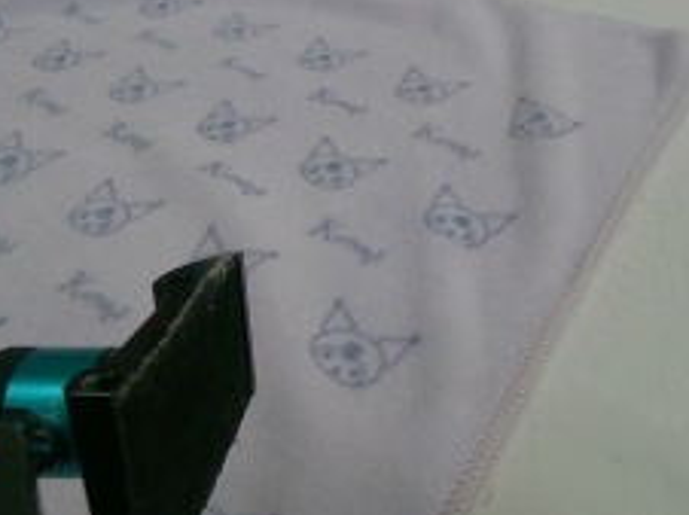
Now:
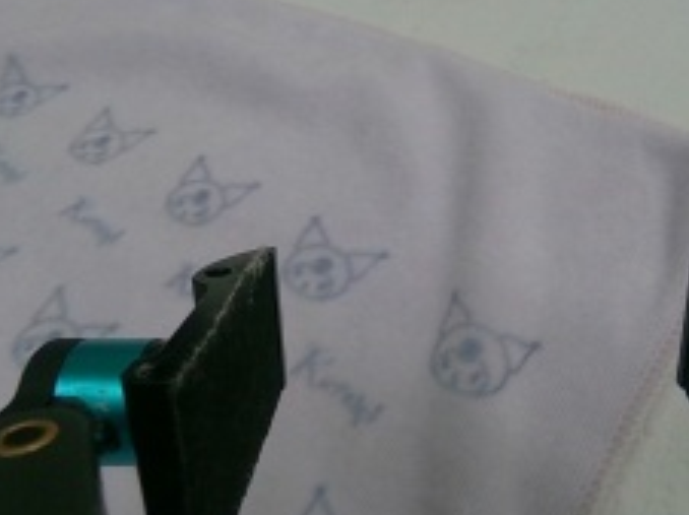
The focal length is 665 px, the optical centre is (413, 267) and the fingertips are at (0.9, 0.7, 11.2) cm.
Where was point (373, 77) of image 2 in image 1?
out of view
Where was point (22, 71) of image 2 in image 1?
out of view
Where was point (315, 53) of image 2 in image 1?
out of view
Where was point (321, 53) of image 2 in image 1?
out of view
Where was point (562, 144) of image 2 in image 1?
[580, 34]
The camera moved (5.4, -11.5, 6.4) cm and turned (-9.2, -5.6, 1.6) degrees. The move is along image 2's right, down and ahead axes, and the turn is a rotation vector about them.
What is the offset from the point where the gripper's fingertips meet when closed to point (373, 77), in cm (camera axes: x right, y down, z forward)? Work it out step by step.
Same point in image 1: out of view, so can't triangulate
Depth ≈ 23.5 cm
Right of the camera = (x − centre x) × depth / focal length = (373 − 413) × 23.5 / 665 = -1.4 cm
Down from the camera = (y − centre y) × depth / focal length = (77 − 267) × 23.5 / 665 = -6.7 cm
Offset = (right, down, depth) − fingertips = (-1.4, -6.7, 23.5) − (0.9, 0.7, 11.2) = (-2.3, -7.4, 12.3) cm
Is that point where the fingertips would close? no
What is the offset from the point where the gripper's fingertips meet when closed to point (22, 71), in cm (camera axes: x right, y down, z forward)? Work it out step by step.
Same point in image 1: out of view, so can't triangulate
Depth ≈ 26.7 cm
Right of the camera = (x − centre x) × depth / focal length = (22 − 413) × 26.7 / 665 = -15.7 cm
Down from the camera = (y − centre y) × depth / focal length = (71 − 267) × 26.7 / 665 = -7.9 cm
Offset = (right, down, depth) − fingertips = (-15.7, -7.9, 26.7) − (0.9, 0.7, 11.2) = (-16.6, -8.6, 15.5) cm
Is that point where the fingertips would close? no
